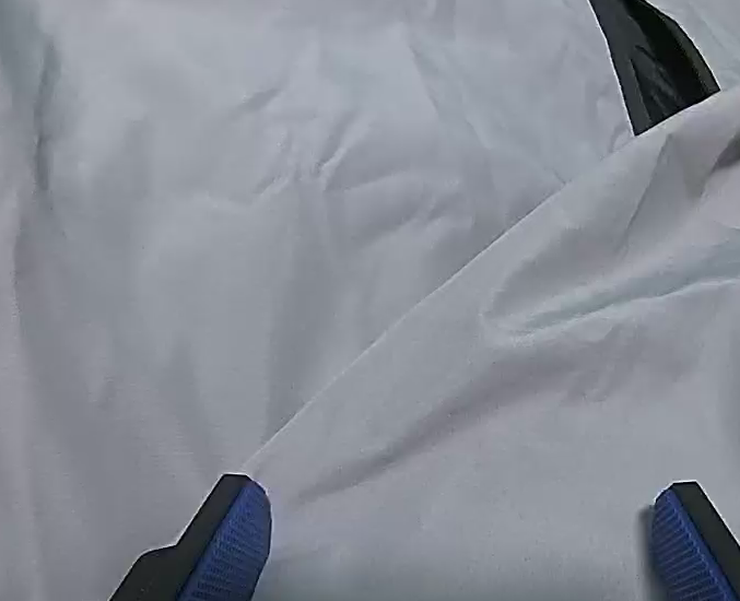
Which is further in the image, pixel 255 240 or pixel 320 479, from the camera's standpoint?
pixel 255 240

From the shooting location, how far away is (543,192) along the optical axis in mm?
170

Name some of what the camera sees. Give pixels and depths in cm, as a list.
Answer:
- folded-in sleeve (730, 237): 17.3 cm
- pale lavender jacket (238, 173): 14.9 cm

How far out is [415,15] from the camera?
19.4 cm

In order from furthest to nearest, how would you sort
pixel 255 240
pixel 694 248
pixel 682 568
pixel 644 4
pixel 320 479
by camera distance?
pixel 644 4 > pixel 694 248 > pixel 255 240 > pixel 320 479 > pixel 682 568

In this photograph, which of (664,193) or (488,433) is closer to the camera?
(488,433)

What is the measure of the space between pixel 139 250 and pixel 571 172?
115mm

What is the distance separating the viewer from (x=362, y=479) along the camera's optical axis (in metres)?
0.119

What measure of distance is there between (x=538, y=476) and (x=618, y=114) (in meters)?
0.127

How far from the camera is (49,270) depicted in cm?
12.3

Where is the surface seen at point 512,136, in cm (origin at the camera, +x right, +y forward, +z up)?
(3.8, 17.7, 4.5)

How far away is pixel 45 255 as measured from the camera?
12.4 cm

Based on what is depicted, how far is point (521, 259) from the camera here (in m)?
0.144

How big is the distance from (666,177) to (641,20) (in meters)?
0.113

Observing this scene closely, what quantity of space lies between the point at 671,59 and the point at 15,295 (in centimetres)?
23.3

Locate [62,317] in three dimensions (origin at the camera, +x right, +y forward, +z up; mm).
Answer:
(-59, 120, -3)

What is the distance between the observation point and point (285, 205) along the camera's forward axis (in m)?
0.148

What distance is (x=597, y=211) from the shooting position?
0.153 metres
